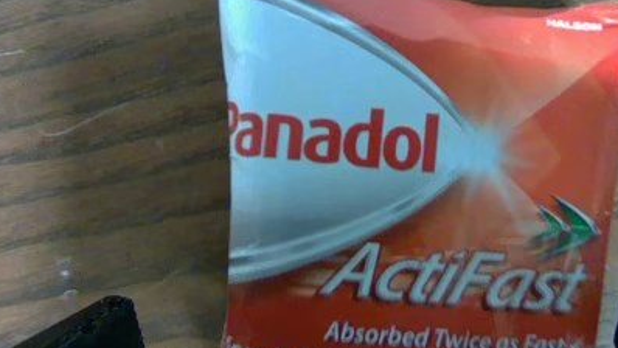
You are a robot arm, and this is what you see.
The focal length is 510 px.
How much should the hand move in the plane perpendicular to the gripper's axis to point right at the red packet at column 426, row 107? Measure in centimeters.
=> 1.0 cm to the right and 4.3 cm up in the tool frame.
